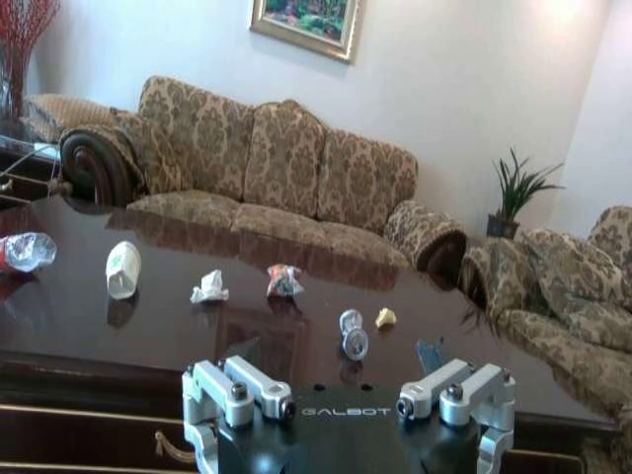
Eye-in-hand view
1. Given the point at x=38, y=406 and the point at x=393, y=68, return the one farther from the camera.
the point at x=393, y=68
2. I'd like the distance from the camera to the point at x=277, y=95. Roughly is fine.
2.6 meters
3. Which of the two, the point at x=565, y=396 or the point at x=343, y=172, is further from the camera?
the point at x=343, y=172
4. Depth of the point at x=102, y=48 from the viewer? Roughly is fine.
2.4 meters
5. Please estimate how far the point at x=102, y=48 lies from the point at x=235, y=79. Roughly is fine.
1.0 meters
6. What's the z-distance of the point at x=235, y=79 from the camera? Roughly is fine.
2.5 meters
